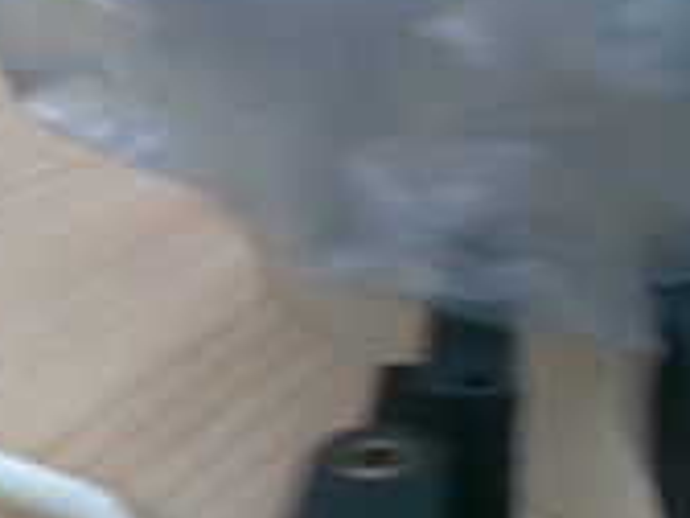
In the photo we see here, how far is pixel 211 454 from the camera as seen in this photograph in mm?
217

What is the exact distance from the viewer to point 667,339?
0.083 metres

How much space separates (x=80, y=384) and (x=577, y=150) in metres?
0.183

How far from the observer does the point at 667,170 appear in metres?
0.083

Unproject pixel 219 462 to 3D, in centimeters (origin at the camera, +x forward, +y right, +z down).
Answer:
(21.5, -2.8, 4.8)

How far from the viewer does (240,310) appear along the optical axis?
246 millimetres

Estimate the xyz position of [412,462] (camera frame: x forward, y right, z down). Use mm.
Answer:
(67, 5, 15)

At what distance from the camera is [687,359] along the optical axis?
7.7 centimetres

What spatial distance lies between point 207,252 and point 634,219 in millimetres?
188

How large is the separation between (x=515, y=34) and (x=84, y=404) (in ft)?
0.599

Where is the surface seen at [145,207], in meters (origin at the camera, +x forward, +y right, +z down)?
(0.279, -0.058, -0.015)

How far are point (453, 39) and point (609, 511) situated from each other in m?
0.131

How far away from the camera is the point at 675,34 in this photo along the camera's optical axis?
7.6 centimetres

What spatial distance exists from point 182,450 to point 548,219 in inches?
5.99

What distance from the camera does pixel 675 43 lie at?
76 millimetres

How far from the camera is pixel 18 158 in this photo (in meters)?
0.304

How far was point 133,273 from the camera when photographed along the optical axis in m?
0.261
